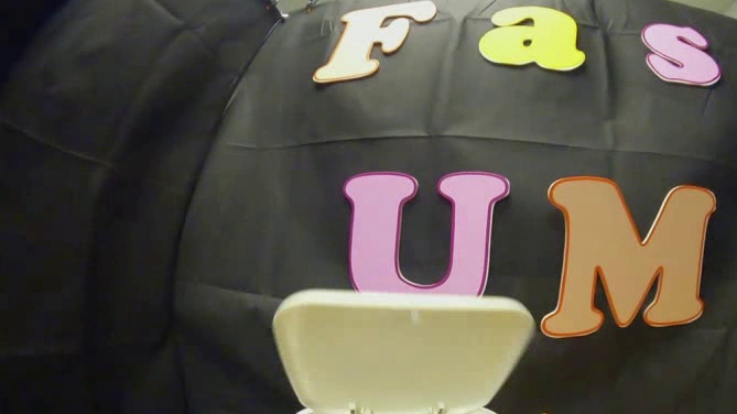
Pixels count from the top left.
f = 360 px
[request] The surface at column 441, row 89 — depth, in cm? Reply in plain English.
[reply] Close to 65.5 cm.
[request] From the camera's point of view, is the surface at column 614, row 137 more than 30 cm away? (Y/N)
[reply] Y
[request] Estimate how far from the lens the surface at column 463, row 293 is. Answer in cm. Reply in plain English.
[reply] The surface at column 463, row 293 sits about 54.4 cm away.
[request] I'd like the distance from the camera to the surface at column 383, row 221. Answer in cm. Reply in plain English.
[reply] I'd estimate 63.0 cm.
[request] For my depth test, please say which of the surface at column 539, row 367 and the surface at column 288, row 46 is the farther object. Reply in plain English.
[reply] That would be the surface at column 288, row 46.
